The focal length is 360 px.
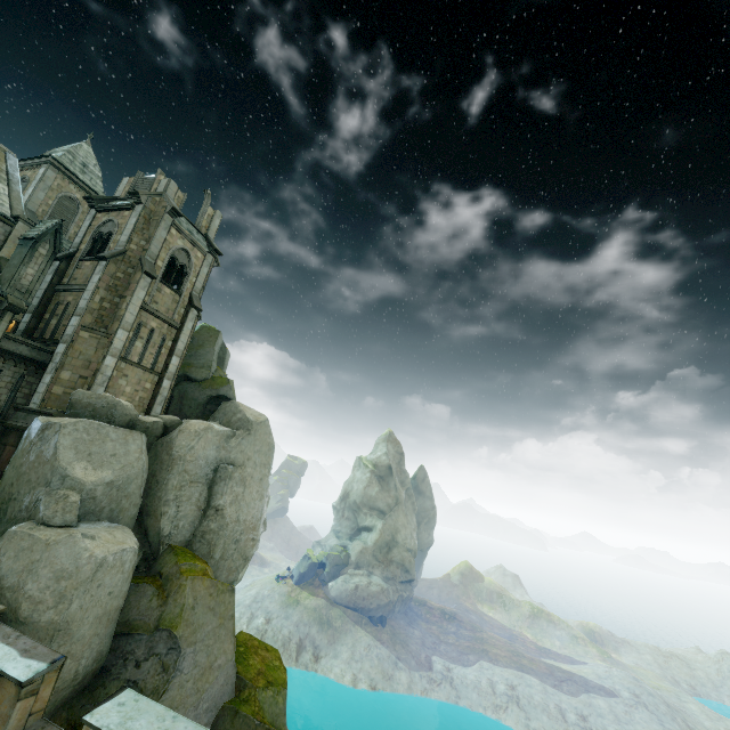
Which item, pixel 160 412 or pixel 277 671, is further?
pixel 160 412

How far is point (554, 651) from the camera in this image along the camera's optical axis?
198 feet

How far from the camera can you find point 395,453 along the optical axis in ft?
241

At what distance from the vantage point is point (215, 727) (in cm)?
1573

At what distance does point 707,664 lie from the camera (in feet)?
216

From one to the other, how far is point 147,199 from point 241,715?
92.9 feet

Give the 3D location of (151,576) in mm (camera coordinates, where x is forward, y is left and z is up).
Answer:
(17844, 10455, -10344)

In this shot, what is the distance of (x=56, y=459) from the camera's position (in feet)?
51.8

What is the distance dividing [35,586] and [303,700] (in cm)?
3844

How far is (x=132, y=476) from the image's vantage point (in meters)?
17.9

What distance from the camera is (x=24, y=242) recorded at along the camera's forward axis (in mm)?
18734

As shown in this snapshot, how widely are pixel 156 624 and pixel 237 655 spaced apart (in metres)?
5.34

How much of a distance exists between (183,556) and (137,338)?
1297 cm

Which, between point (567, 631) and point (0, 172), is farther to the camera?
point (567, 631)

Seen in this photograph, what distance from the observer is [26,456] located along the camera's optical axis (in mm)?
16281

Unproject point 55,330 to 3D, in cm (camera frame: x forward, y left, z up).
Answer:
(2133, 1810, 203)

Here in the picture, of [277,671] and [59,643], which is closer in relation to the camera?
[59,643]

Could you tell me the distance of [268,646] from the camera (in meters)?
20.7

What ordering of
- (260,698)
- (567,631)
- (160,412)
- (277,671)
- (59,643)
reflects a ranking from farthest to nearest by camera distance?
1. (567,631)
2. (160,412)
3. (277,671)
4. (260,698)
5. (59,643)

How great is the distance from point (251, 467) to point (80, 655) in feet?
38.6

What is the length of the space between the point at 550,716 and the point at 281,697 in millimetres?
42160

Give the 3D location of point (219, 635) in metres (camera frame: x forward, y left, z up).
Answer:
(17.09, 6.81, -12.69)

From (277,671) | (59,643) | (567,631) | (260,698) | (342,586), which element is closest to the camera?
(59,643)
